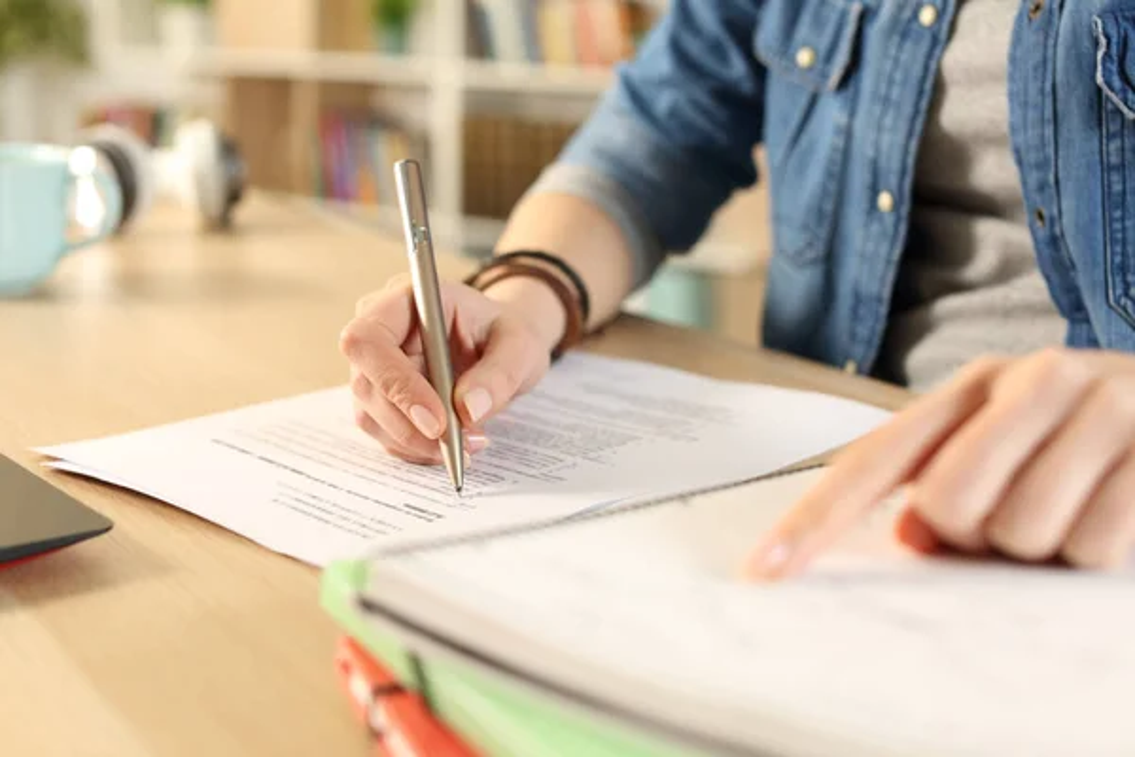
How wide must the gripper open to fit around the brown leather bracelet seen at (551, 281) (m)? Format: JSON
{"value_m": 0.055}
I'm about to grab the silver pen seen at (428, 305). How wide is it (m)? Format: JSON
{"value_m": 0.009}
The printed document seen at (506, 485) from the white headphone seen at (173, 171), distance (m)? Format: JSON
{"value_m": 0.705}
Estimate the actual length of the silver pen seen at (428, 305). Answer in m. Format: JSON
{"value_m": 0.138}
